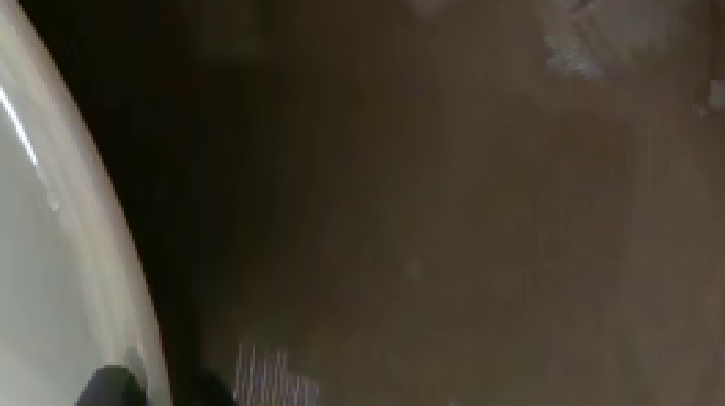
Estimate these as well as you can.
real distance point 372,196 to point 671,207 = 3 cm
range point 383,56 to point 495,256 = 2 cm
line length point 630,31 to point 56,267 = 6 cm
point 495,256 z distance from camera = 10 cm
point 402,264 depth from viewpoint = 10 cm
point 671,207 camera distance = 9 cm
